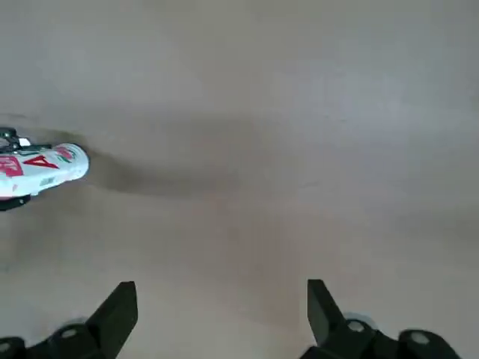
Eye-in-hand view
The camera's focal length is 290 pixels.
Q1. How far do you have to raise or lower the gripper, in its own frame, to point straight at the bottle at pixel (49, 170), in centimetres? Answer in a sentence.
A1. For the arm to point straight at the bottle at pixel (49, 170), its up/down shift in the end effector's frame is 3.9 centimetres up.

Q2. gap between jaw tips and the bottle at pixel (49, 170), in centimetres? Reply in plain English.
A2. Straight-line range from the fingertips to the bottle at pixel (49, 170): 38.4 centimetres.

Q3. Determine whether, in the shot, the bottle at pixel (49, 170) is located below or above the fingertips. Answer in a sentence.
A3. In the shot, the bottle at pixel (49, 170) is above the fingertips.

